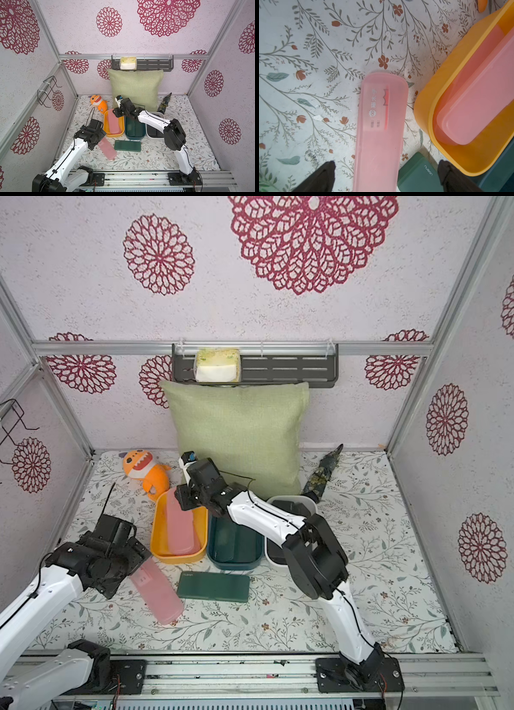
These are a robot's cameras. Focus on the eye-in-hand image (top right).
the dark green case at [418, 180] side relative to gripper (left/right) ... Right.
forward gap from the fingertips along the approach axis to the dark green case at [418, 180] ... 0.06 meters.
